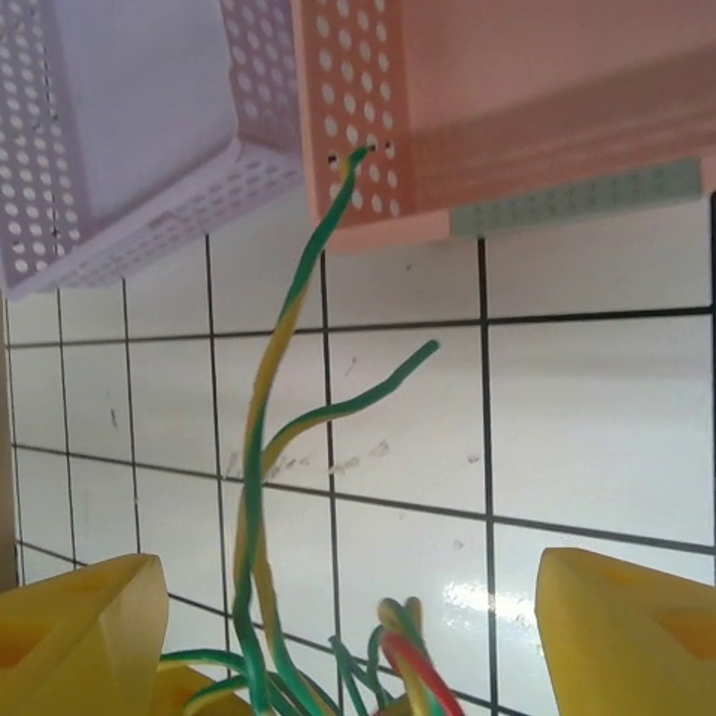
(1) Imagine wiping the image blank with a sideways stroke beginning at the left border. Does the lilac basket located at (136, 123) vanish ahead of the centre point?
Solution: Yes.
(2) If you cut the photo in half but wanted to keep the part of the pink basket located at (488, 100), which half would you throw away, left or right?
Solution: Left.
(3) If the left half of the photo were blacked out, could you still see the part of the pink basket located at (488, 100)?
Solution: Yes.
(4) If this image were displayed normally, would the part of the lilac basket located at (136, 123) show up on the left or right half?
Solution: Left.
